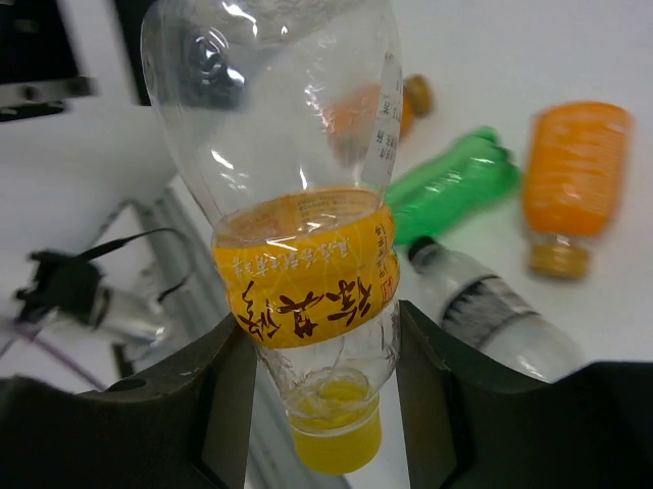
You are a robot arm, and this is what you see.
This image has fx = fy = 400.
- If I exchange the positions of the orange bottle located at (x=572, y=193) and the yellow-capped bottle located at (x=324, y=214), which way does the orange bottle located at (x=572, y=193) travel in this photo, right or left?
A: left B: right
- A
- If a laser dot intended for the yellow-capped bottle located at (x=324, y=214) fell on the green bottle located at (x=465, y=178), would the dot be off to the left or right of where it should be?
A: left B: right
- B
- With only the camera's flash lighting them and equally reflective surfaces, which should I tell someone will look dimmer, the green bottle located at (x=465, y=178) or the yellow-capped bottle located at (x=324, y=214)?
A: the green bottle B: the yellow-capped bottle
- A
- If you extend the line from the orange bottle located at (x=572, y=193) through the green bottle located at (x=465, y=178) beyond the green bottle located at (x=465, y=178), does it keep heading right or left horizontally?
A: left B: right
- A
- Suppose the picture is drawn on a screen starting at its bottom row. Which shows up first, the yellow cap located at (x=556, y=260) or the green bottle located at (x=465, y=178)?
A: the green bottle B: the yellow cap
- B
- Would you be wrong to say the yellow cap located at (x=556, y=260) is in neither the centre nor the left of the picture?
A: no B: yes
- A
